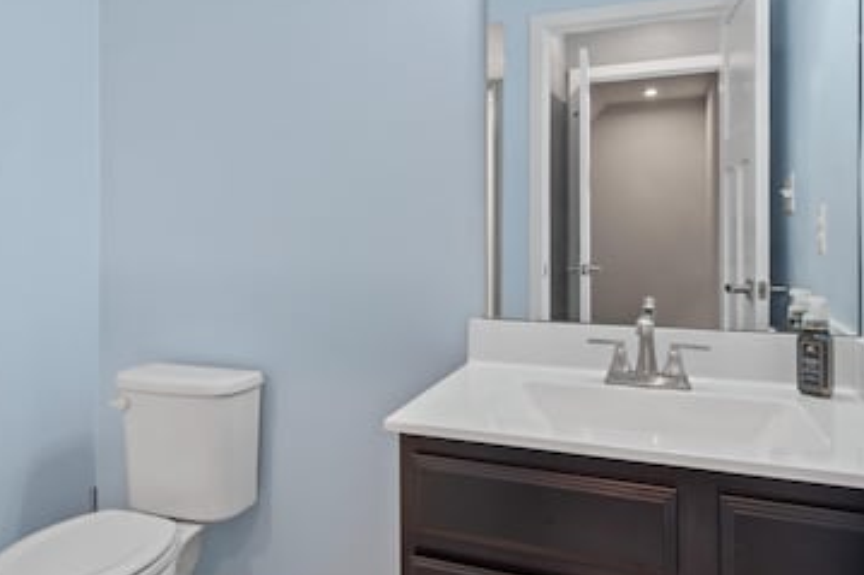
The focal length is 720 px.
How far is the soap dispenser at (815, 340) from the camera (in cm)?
137.5
